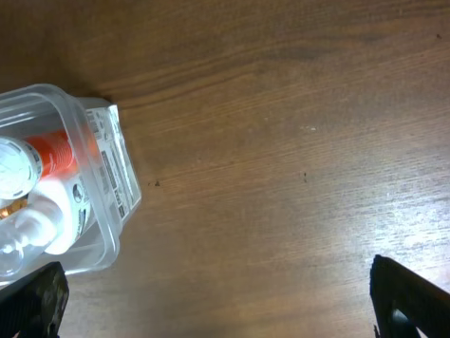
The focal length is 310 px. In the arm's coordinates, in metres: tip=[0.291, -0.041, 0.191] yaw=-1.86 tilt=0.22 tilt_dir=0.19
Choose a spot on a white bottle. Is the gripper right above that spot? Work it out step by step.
White bottle: pixel (45, 227)
Where the gripper would land: (229, 154)
Error right in the picture ≈ -0.114 m
Error up in the picture ≈ -0.030 m
Picture right, in the arm's axes = (cos(yaw), sin(yaw)) = (cos(-1.86), sin(-1.86)) = (-0.285, -0.958)
Picture up, in the arm's axes = (-sin(yaw), cos(yaw)) = (0.958, -0.285)
Move = error right * picture right + error up * picture up = -0.114 * (-0.285, -0.958) + (-0.030) * (0.958, -0.285) = (0.004, 0.118) m
Goal = tip + move = (0.291, -0.041) + (0.004, 0.118) = (0.295, 0.077) m
Distance to move = sqrt(0.004^2 + 0.118^2) = 0.118 m
Lined up (within 0.02 m)? 0.118 >= 0.02, so no
